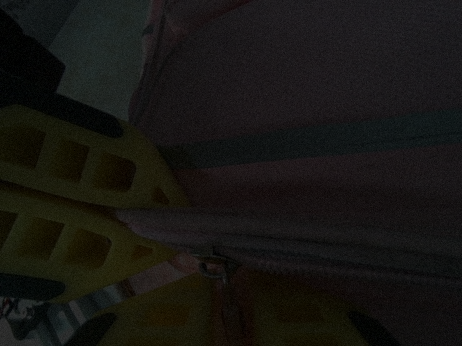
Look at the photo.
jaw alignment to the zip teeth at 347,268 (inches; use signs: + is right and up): (0.9, 1.2)
